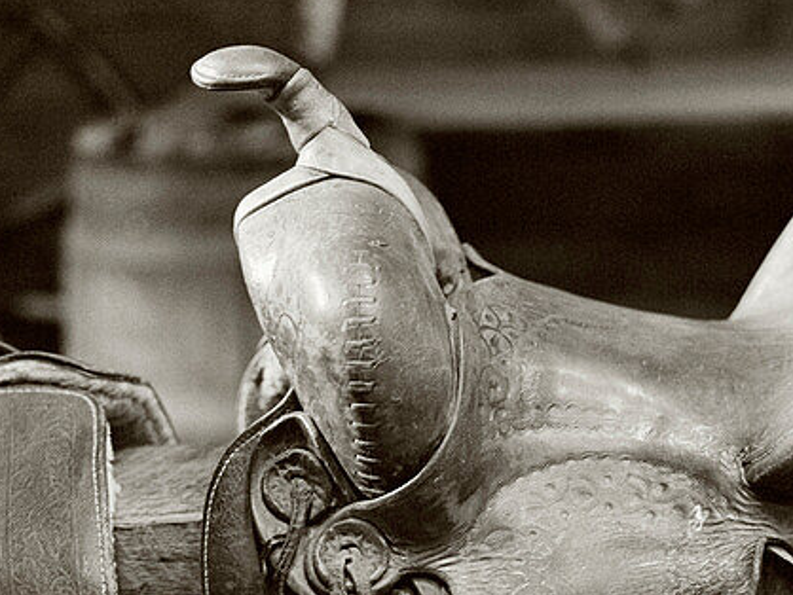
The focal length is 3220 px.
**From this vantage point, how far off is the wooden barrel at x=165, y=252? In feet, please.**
15.3

